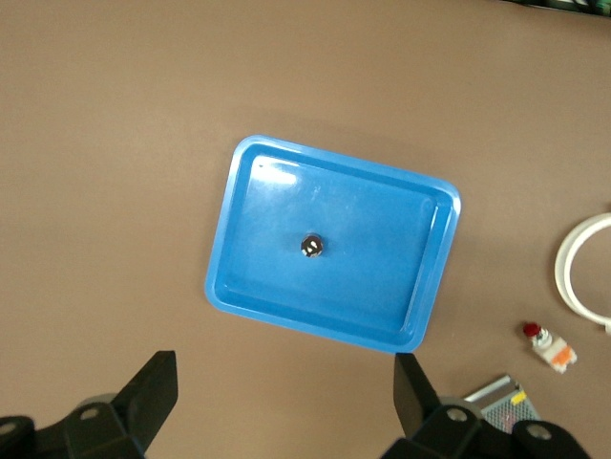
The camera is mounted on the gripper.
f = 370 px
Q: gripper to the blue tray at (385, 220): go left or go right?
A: right
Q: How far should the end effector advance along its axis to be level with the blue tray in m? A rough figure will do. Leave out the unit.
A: 0.40
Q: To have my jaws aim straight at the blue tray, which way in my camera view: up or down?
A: up
